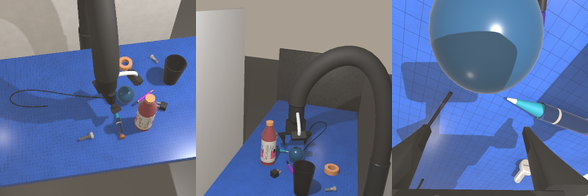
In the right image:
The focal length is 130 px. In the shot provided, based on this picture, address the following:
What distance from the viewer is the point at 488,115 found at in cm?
16.1

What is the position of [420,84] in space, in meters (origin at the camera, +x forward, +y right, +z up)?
(0.140, -0.074, 0.014)

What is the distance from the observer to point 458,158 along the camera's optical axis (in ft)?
0.704

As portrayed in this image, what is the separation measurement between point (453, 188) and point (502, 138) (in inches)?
7.70

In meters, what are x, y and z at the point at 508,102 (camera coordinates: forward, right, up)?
(0.149, 0.022, -0.005)

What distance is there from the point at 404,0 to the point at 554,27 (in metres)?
0.118

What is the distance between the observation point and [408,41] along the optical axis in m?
0.117

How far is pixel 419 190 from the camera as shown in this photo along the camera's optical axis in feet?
0.246

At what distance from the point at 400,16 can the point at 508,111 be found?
0.134 m

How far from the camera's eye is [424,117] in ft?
0.546

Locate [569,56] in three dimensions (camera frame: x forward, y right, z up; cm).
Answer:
(12.0, 7.3, 3.8)

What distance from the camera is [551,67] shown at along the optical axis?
0.126 metres

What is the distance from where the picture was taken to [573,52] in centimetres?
11.8

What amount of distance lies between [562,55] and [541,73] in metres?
0.023

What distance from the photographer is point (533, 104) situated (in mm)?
136

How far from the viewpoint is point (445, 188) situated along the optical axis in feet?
0.919
